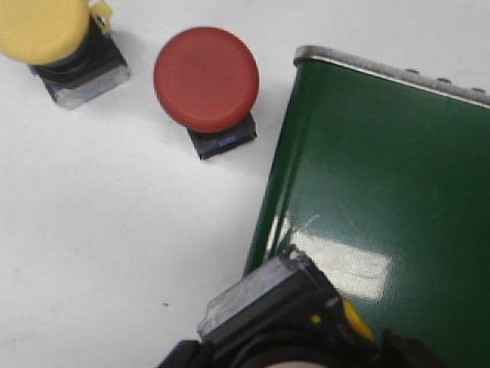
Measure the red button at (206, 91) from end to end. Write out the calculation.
Actual span ≈ 3.8 cm
Edge pixels: (206, 28), (206, 132)
Span in pixels = 132 - 28 = 104 px
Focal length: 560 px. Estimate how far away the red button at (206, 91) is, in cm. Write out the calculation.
Depth = focal length · actual span / span in pixels = 560 · 3.8 / 104 = 20.5 cm
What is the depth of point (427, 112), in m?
0.218
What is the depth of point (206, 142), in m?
0.245
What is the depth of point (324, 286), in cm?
13.5
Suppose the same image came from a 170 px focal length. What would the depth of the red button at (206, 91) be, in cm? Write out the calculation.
Depth = focal length · actual span / span in pixels = 170 · 3.8 / 104 = 6.2 cm
